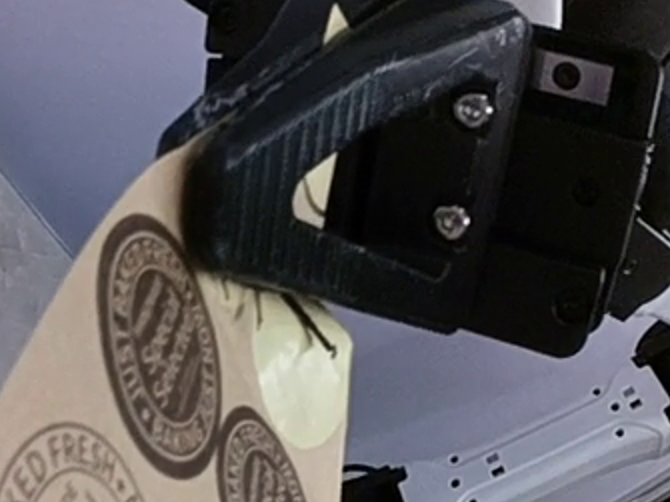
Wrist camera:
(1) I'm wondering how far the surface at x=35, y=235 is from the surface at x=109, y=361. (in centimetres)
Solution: 54.9
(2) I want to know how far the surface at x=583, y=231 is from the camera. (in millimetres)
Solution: 137
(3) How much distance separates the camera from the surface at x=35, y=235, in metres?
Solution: 0.563
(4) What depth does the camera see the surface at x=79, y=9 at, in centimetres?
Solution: 61.0
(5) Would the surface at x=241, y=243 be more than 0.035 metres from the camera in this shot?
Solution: yes
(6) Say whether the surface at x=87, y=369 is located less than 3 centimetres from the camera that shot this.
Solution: no
